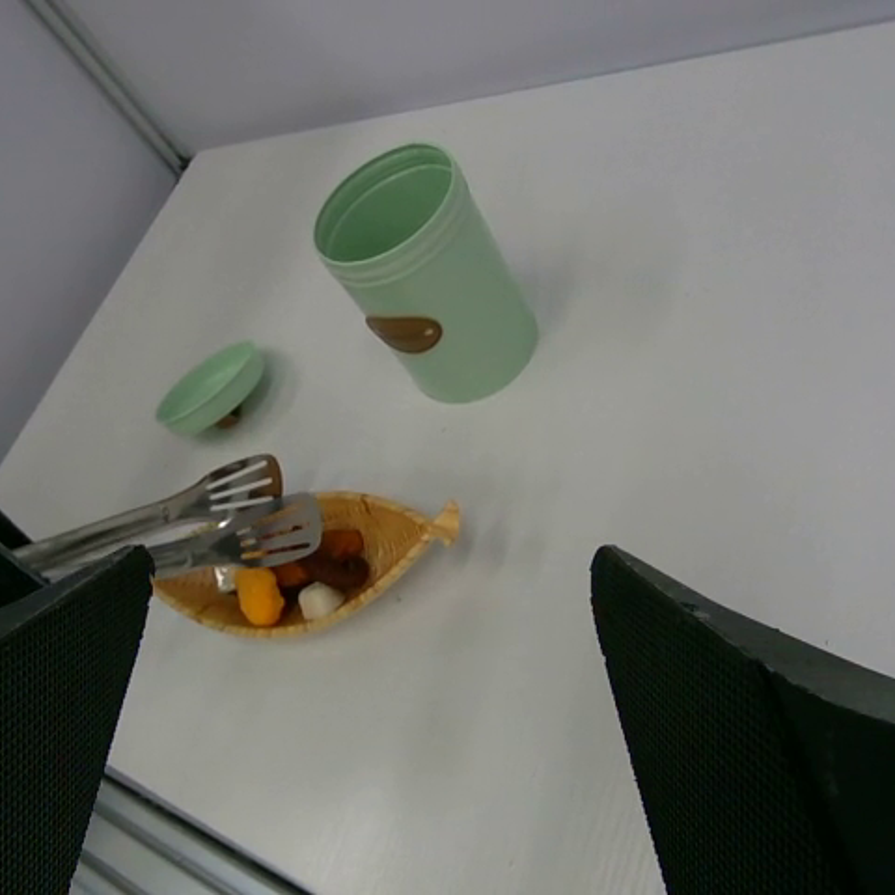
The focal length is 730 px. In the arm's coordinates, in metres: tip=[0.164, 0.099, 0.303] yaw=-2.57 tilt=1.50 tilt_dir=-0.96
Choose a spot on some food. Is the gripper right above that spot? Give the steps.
Food: pixel (319, 597)
Spot straight below the gripper: (641, 796)
Offset right in the picture ≈ -0.174 m
Offset up in the picture ≈ 0.130 m
Picture right, in the arm's axes = (cos(yaw), sin(yaw)) = (cos(-2.57), sin(-2.57)) = (-0.841, -0.541)
Picture up, in the arm's axes = (-sin(yaw), cos(yaw)) = (0.541, -0.841)
Move = offset right * picture right + offset up * picture up = -0.174 * (-0.841, -0.541) + 0.130 * (0.541, -0.841) = (0.217, -0.015) m
Goal = tip + move = (0.164, 0.099) + (0.217, -0.015) = (0.381, 0.084) m
Length of the move = sqrt(0.217^2 + (-0.015)^2) = 0.218 m
Lined up (within 0.02 m)? 0.218 >= 0.02, so no
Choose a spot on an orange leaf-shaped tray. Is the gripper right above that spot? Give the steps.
Orange leaf-shaped tray: pixel (398, 532)
Spot straight below the gripper: (641, 796)
Offset right in the picture ≈ -0.119 m
Offset up in the picture ≈ 0.167 m
Picture right, in the arm's axes = (cos(yaw), sin(yaw)) = (cos(-2.57), sin(-2.57)) = (-0.841, -0.541)
Picture up, in the arm's axes = (-sin(yaw), cos(yaw)) = (0.541, -0.841)
Move = offset right * picture right + offset up * picture up = -0.119 * (-0.841, -0.541) + 0.167 * (0.541, -0.841) = (0.190, -0.076) m
Goal = tip + move = (0.164, 0.099) + (0.190, -0.076) = (0.354, 0.023) m
Length of the move = sqrt(0.190^2 + (-0.076)^2) = 0.205 m
Lined up (within 0.02 m)? 0.205 >= 0.02, so no
